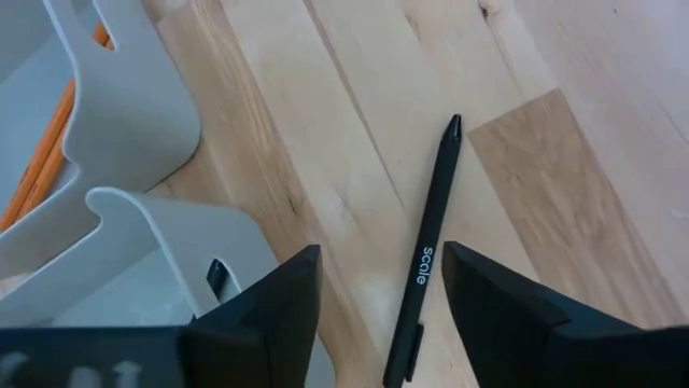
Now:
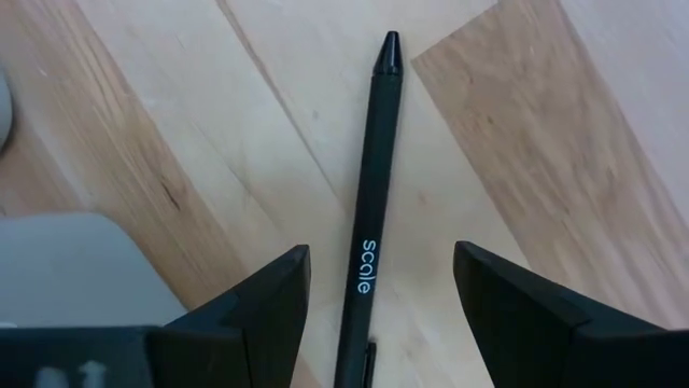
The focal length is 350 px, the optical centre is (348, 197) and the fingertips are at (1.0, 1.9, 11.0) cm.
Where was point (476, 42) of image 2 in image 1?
[511, 125]
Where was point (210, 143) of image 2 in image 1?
[325, 173]
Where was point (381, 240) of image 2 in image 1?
[436, 248]
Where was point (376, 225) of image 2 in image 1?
[433, 237]
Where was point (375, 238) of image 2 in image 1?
[432, 246]
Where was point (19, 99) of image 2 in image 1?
[203, 131]
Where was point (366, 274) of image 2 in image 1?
[424, 270]
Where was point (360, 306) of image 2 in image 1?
[415, 295]
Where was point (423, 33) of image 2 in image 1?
[476, 115]
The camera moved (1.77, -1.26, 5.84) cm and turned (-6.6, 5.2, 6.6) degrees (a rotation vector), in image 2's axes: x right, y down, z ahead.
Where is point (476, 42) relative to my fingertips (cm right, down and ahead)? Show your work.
Same point in image 1: (511, 125)
Lens distortion: small
Corrected for the turn = (511, 125) rotated by (6.6, -5.2, -6.6) degrees = (467, 69)
Shift in y = 69 - 42 = 27 px
Pixels from centre = 69 - 197 = -128 px
Depth = (focal length * move down - pixels from centre * move ahead) / shift = (350 * (-1.26) - (-128) * 5.84) / 27 = (-441 - (-747.52)) / 27 = 306.52 / 27 = 11.4 cm
Right of the camera = (x - centre x) * depth / focal length = (476 - 348) * 11.4 / 350 = 4.2 cm
Down from the camera = (y - centre y) * depth / focal length = (42 - 197) * 11.4 / 350 = -5.0 cm
Offset = (right, down, depth) - fingertips = (4.2, -5.0, 11.4) - (1.0, 1.9, 11.0) = (3.2, -6.9, 0.4) cm
Is that point where the fingertips would close? no
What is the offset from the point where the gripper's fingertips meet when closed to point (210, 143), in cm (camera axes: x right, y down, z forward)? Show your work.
Same point in image 1: (325, 173)
Lens distortion: small
Corrected for the turn = (325, 173) rotated by (6.6, -5.2, -6.6) degrees = (287, 136)
Shift in x = 287 - 210 = 77 px
Pixels from centre = 287 - 348 = -61 px
Depth = (focal length * move right - pixels from centre * move ahead) / shift = (350 * 1.77 - (-61) * 5.84) / 77 = (619.5 - (-356.24)) / 77 = 975.74 / 77 = 12.7 cm
Right of the camera = (x - centre x) * depth / focal length = (210 - 348) * 12.7 / 350 = -5.0 cm
Down from the camera = (y - centre y) * depth / focal length = (143 - 197) * 12.7 / 350 = -2.0 cm
Offset = (right, down, depth) - fingertips = (-5.0, -2.0, 12.7) - (1.0, 1.9, 11.0) = (-6.0, -3.9, 1.7) cm
Is that point where the fingertips would close? no
